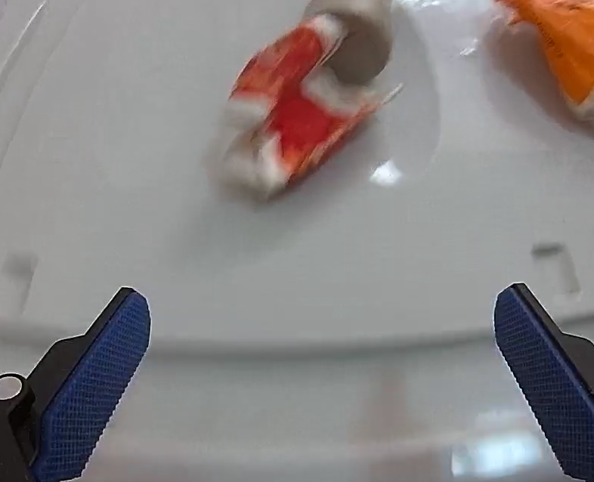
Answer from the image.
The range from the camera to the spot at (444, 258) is 7.0 in.
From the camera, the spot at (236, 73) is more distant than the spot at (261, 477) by 3.8 in.
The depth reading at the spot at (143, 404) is 5.9 in.
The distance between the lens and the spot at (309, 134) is 7.4 in.
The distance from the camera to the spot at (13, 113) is 8.7 in.
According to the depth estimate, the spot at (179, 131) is 8.4 in from the camera.
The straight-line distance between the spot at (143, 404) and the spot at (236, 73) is 6.7 in.
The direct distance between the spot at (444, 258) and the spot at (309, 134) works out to 3.0 in.
